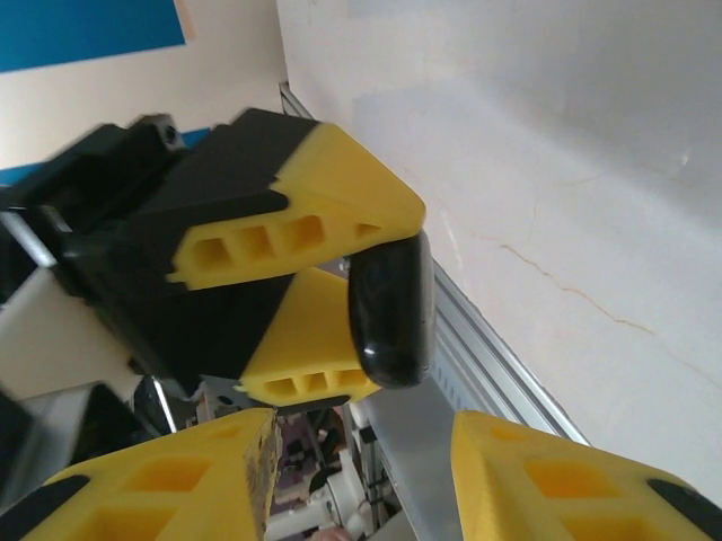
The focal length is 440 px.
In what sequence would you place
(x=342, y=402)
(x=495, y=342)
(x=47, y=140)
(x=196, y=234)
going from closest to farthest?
1. (x=196, y=234)
2. (x=342, y=402)
3. (x=495, y=342)
4. (x=47, y=140)

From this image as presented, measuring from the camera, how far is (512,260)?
9.67 inches

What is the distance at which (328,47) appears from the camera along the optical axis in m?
0.43

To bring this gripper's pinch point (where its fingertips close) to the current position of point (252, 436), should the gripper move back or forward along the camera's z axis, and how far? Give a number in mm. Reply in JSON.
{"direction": "back", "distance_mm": 18}

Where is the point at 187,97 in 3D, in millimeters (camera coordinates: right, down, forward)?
(-259, -262, 671)

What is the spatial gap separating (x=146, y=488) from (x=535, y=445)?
0.203ft

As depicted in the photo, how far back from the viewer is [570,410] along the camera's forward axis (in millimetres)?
235

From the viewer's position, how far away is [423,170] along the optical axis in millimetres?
318

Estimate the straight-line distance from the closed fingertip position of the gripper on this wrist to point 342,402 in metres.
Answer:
0.06

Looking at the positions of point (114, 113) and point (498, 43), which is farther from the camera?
point (114, 113)

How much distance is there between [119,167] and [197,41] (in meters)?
0.61

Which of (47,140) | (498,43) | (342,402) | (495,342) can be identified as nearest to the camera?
(342,402)

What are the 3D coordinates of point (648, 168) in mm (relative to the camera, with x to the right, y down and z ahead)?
(101, -35, 152)

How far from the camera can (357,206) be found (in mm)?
103

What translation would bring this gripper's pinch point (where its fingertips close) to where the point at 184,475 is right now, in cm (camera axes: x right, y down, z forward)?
(-3.0, -0.1, -2.3)

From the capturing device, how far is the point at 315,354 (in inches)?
5.59

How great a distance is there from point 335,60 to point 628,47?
0.33m

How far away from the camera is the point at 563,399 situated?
0.24 meters

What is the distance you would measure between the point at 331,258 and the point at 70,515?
0.236 feet

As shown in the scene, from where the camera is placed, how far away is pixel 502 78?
20.9 centimetres

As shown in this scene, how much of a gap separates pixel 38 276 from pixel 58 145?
2.136 ft

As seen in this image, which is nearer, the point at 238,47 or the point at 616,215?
the point at 616,215

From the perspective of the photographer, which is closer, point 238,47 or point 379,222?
point 379,222

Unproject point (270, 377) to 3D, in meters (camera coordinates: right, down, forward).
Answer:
(-0.028, 0.034, 0.140)

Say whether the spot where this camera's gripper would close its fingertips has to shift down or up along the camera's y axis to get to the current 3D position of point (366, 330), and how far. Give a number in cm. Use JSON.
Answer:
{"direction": "up", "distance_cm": 1.9}

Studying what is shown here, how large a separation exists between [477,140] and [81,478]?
0.23 m

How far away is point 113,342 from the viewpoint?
14.2cm
